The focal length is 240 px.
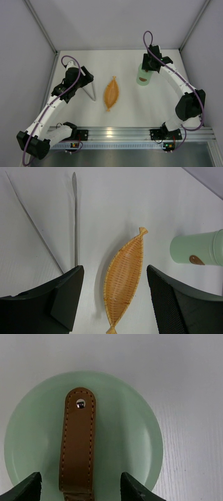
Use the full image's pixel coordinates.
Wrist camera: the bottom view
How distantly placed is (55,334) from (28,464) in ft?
0.69

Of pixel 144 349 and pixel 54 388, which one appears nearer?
pixel 54 388

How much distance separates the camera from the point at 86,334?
12.30 inches

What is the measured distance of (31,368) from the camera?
0.31m

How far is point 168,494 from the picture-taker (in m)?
0.32

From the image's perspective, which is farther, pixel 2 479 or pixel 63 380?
pixel 2 479

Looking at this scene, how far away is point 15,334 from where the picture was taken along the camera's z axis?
0.31 meters

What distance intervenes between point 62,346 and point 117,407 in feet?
0.62

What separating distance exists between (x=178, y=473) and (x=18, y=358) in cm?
25.7

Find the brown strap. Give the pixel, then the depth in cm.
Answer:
(78, 450), 14.1 cm

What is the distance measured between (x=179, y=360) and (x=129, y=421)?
0.627 ft

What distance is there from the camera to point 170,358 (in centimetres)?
31.7

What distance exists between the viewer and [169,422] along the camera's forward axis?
1.050 ft

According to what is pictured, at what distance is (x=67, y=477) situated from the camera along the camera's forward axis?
0.458 ft

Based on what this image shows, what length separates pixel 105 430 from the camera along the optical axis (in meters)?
0.15

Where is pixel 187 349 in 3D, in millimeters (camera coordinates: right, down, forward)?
(92, -82, 318)

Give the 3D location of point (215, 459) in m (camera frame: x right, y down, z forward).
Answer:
(0.134, 0.055, 0.324)
